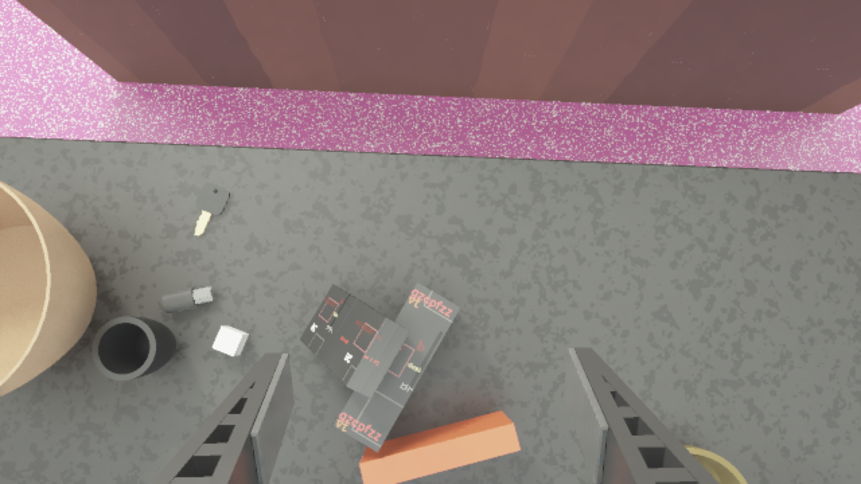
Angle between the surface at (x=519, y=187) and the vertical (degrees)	90
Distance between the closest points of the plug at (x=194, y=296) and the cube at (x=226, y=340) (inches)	1.0
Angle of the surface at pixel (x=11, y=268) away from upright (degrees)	90
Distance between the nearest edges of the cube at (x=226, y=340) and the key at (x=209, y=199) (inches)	3.3
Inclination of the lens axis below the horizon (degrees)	82
